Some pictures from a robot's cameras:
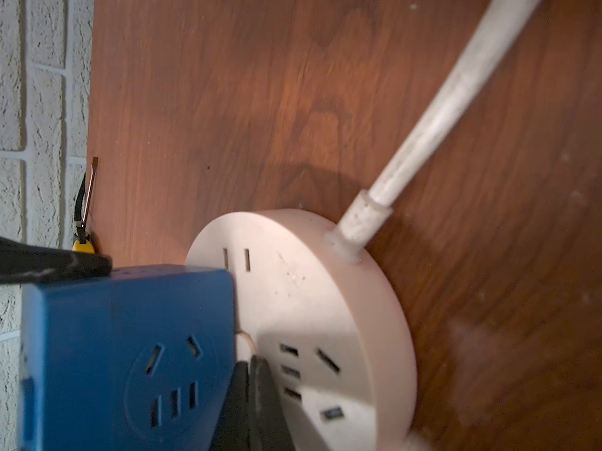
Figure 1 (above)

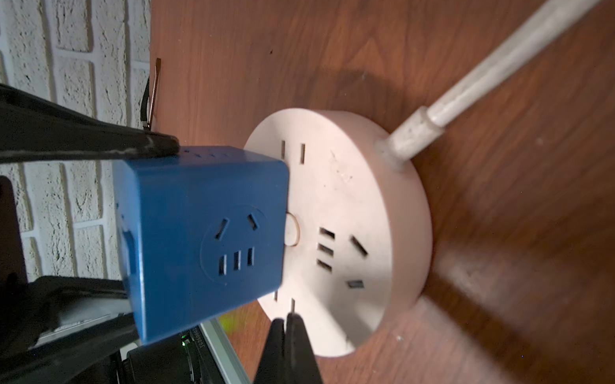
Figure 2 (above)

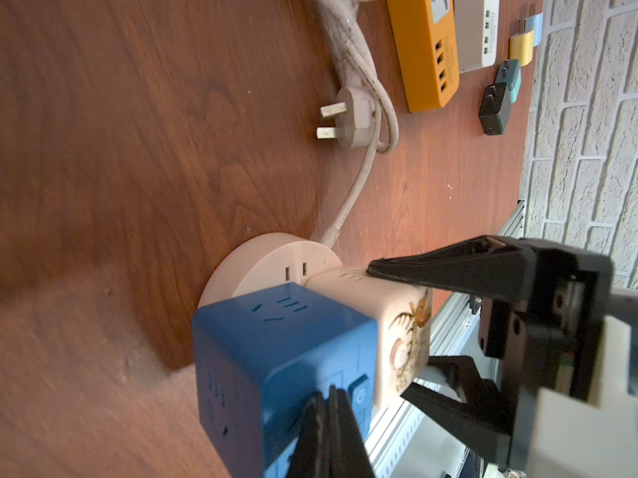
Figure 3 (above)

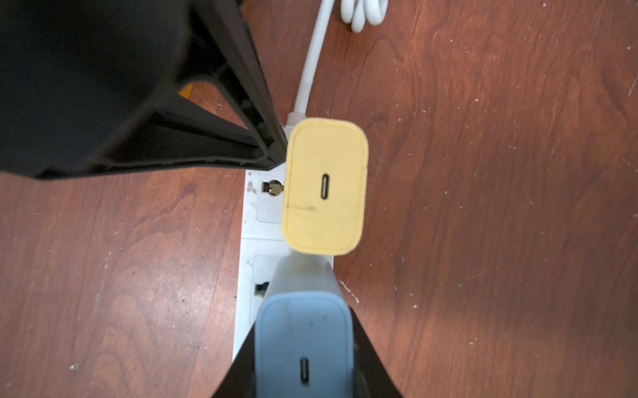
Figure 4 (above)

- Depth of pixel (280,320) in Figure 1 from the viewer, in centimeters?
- The image puts pixel (280,320) in Figure 1 at a depth of 9.9 centimetres.
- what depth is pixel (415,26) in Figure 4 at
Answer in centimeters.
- The camera is separated from pixel (415,26) in Figure 4 by 15.3 centimetres.
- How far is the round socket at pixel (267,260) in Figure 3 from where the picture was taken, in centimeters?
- The round socket at pixel (267,260) in Figure 3 lies at roughly 14.4 centimetres from the camera.
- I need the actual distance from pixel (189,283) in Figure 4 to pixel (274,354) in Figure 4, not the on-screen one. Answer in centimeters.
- Pixel (189,283) in Figure 4 and pixel (274,354) in Figure 4 are 10.5 centimetres apart.
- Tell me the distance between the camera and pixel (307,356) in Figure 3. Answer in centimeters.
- Measured from the camera, pixel (307,356) in Figure 3 is 8.8 centimetres away.
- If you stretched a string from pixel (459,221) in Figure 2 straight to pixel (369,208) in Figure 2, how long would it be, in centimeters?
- The segment joining pixel (459,221) in Figure 2 and pixel (369,208) in Figure 2 has a length of 3.4 centimetres.
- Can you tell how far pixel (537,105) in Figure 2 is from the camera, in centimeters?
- The camera is separated from pixel (537,105) in Figure 2 by 7.7 centimetres.
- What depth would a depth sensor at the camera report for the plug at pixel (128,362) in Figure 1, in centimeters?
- The estimated depth of the plug at pixel (128,362) in Figure 1 from the camera is 8.1 centimetres.
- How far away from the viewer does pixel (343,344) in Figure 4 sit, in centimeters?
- From the lens, pixel (343,344) in Figure 4 is about 6.4 centimetres away.
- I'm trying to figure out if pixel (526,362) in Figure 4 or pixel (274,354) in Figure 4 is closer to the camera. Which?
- Out of pixel (526,362) in Figure 4 and pixel (274,354) in Figure 4, closest to the camera is pixel (274,354) in Figure 4.
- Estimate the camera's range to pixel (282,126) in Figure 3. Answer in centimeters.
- The depth of pixel (282,126) in Figure 3 is 16.6 centimetres.
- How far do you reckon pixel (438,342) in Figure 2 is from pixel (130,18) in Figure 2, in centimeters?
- The Euclidean distance from pixel (438,342) in Figure 2 to pixel (130,18) in Figure 2 measures 65.8 centimetres.
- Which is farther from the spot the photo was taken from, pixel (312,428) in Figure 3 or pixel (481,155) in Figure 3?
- Comparing how far pixel (312,428) in Figure 3 and pixel (481,155) in Figure 3 are from the camera, the farther is pixel (481,155) in Figure 3.
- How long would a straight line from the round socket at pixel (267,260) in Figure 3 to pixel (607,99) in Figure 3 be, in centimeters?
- Measured point to point, the round socket at pixel (267,260) in Figure 3 and pixel (607,99) in Figure 3 are 82.9 centimetres apart.
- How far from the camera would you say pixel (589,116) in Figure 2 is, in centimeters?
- From the lens, pixel (589,116) in Figure 2 is about 7.0 centimetres away.
